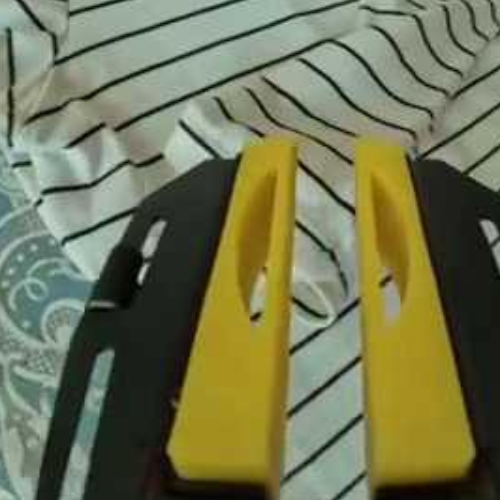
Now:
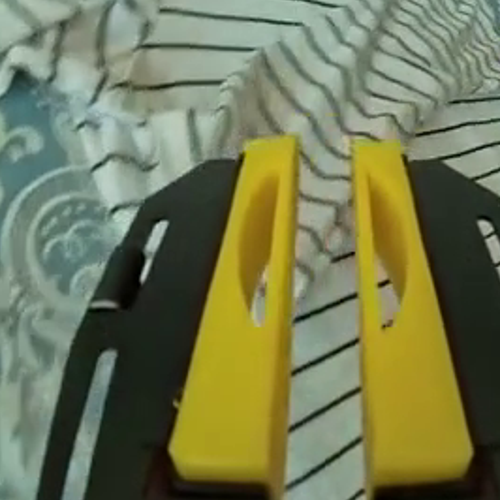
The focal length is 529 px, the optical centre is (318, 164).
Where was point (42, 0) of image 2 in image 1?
out of view
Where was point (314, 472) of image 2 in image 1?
[319, 453]
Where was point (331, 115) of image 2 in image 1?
[284, 60]
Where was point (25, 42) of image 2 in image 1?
out of view
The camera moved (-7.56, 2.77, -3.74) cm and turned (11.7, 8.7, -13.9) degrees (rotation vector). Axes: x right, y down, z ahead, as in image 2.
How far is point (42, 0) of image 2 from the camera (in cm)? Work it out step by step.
In image 1: out of view, so can't triangulate
Estimated depth ≈ 26.0 cm
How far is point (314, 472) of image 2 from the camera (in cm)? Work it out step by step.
In image 1: (319, 453)
Lens distortion: too large to triangulate
Estimated depth ≈ 25.3 cm
